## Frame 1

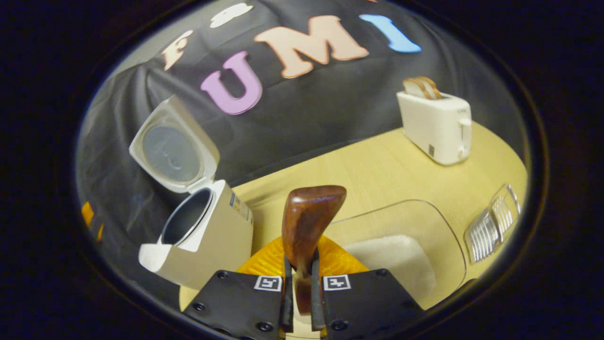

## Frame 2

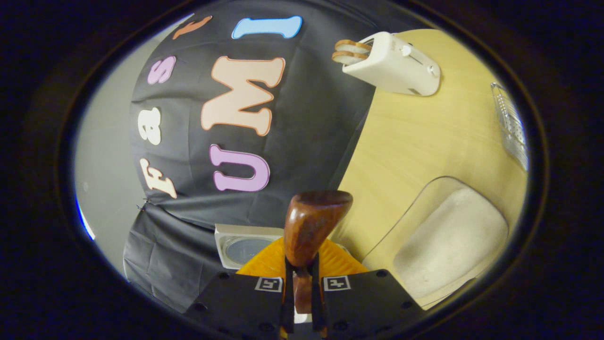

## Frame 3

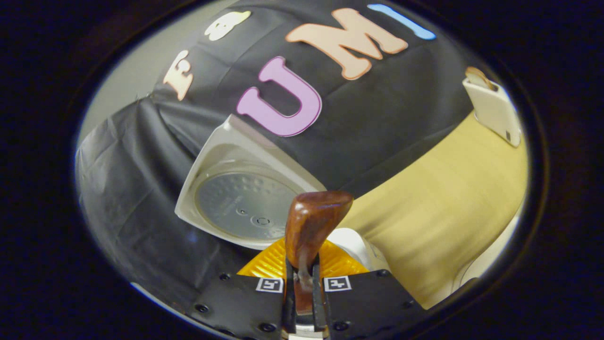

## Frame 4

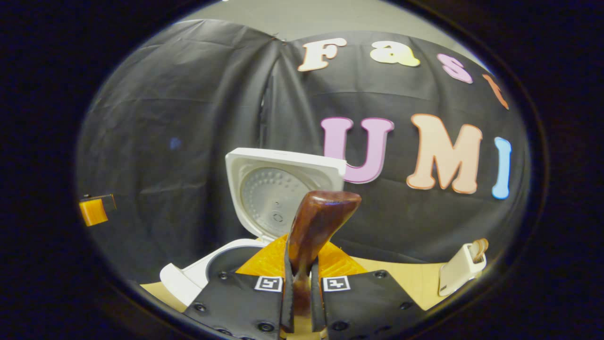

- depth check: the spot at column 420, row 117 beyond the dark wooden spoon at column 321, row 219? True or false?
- True
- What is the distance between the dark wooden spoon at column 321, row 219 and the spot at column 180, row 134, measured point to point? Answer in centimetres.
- 85.1 cm
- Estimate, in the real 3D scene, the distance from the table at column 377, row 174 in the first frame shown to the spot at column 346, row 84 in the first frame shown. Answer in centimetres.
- 41.6 cm
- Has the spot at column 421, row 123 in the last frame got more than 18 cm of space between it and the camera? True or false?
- True
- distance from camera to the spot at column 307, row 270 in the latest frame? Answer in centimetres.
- 9.0 cm
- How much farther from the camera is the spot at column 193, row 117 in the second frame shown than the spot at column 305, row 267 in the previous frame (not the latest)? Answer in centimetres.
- 44.7 cm
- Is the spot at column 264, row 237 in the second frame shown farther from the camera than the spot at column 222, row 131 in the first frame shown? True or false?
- False
